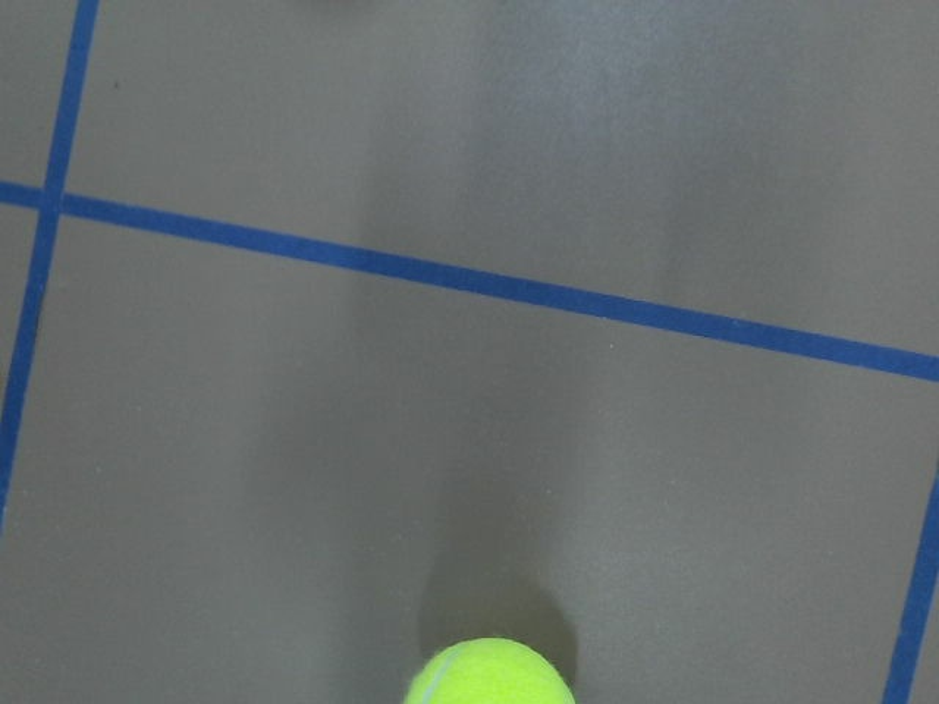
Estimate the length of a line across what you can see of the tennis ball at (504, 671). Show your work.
True size ≈ 5.3 cm
Opposite edges: (421, 671), (555, 671)
Size in the image = 555 - 421 = 134 px
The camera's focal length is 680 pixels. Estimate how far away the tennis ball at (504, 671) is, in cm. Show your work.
Depth = focal length · true size / size in the image = 680 · 5.3 / 134 = 26.9 cm
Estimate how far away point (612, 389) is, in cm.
29.1
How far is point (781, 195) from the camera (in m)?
0.283
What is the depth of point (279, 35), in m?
0.300
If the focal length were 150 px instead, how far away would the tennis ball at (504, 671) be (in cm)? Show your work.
Depth = focal length · true size / size in the image = 150 · 5.3 / 134 = 5.9 cm
